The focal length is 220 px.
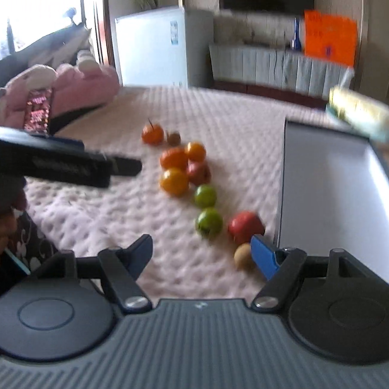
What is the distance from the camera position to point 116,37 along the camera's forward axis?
169.9 cm

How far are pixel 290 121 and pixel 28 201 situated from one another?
44.1 centimetres

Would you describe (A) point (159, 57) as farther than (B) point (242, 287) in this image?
Yes

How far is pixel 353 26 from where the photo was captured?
2.849 feet

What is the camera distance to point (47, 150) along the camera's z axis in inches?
4.14

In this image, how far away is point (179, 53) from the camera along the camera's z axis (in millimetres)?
1579

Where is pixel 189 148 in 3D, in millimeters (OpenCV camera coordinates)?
(-7, -66, 319)

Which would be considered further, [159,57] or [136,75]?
[136,75]

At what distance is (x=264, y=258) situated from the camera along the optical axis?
107 millimetres

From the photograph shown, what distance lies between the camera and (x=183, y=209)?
0.261m

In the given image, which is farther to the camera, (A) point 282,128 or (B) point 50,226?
(A) point 282,128

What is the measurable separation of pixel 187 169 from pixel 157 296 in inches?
7.18

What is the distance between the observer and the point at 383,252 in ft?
0.587

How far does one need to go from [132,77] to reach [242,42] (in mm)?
1155

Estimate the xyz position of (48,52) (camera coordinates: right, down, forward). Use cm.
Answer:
(-82.1, -76.5, 83.3)

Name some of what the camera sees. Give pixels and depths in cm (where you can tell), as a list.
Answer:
- dark floral-patterned sleeve (29, 240): 23.7 cm
- grey box (333, 194): 25.6 cm
- fruits (184, 167)

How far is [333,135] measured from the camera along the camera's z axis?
0.338m

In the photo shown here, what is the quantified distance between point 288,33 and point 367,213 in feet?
6.797
